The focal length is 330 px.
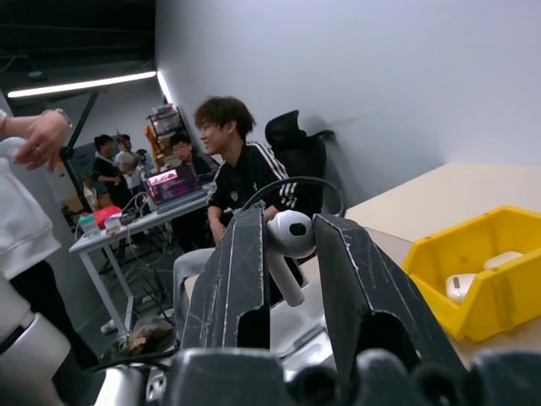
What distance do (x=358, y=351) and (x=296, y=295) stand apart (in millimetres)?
63

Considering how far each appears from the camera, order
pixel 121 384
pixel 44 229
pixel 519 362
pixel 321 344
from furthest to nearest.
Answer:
1. pixel 44 229
2. pixel 321 344
3. pixel 121 384
4. pixel 519 362

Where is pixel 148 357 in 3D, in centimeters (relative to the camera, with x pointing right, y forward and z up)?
(-11.1, 31.1, -14.6)

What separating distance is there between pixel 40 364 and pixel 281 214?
266 millimetres

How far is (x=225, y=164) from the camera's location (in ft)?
4.562

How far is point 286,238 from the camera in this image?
0.102m

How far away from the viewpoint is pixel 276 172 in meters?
1.287

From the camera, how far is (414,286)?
6.7cm

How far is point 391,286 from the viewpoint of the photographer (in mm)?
66

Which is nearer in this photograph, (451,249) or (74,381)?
(74,381)

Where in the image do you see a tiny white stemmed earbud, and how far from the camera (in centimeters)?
(287, 241), 10.2 centimeters

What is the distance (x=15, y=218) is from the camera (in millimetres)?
865

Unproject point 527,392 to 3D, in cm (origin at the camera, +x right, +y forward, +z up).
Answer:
(3.5, 4.4, -2.5)

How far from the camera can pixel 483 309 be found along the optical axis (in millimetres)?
318

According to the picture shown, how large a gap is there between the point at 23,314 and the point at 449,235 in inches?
17.92

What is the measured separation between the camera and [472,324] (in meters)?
0.320

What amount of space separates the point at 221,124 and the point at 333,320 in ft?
4.065

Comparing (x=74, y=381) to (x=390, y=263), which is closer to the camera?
(x=390, y=263)
